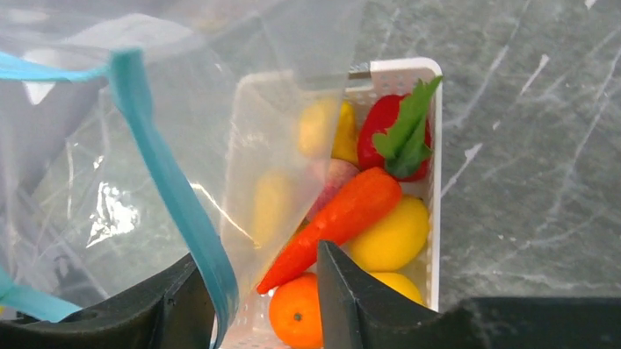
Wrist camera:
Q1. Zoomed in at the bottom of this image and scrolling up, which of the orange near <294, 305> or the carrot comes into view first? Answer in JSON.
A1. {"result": "the orange"}

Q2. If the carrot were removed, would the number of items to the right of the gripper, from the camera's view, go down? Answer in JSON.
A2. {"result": "yes"}

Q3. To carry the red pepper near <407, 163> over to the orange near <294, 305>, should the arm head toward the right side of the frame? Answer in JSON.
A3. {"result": "no"}

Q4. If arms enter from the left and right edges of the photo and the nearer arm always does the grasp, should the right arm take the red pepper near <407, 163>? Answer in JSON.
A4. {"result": "yes"}

